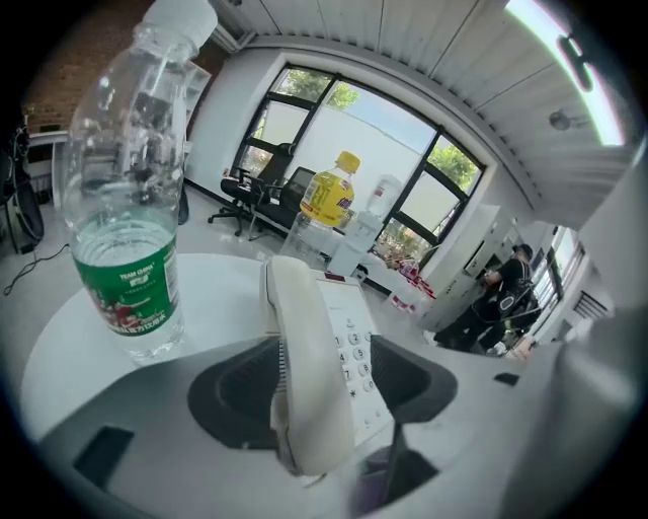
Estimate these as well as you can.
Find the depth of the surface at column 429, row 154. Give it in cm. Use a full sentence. The distance from the camera to the surface at column 429, row 154 is 170.0 cm.
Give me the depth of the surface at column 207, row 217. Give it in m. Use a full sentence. Relative to the camera, the surface at column 207, row 217 sits at a depth of 1.607 m.
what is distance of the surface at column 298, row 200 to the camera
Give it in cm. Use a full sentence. From the viewpoint of this photo, the surface at column 298, row 200 is 167.7 cm away.
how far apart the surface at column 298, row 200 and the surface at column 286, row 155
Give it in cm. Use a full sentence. Going straight from the surface at column 298, row 200 to the surface at column 286, row 155 covers 57.2 cm.
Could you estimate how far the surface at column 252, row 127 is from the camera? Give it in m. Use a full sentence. Along the camera's viewing axis, the surface at column 252, row 127 is 1.898 m out.
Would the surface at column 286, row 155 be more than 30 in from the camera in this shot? Yes
